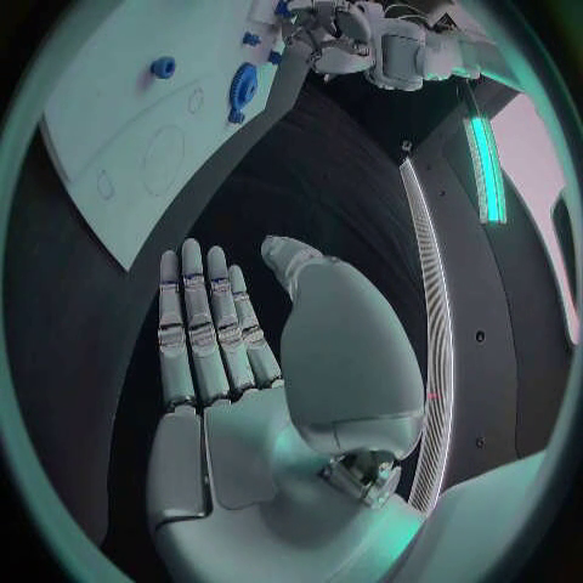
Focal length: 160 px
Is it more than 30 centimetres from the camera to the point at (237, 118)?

no

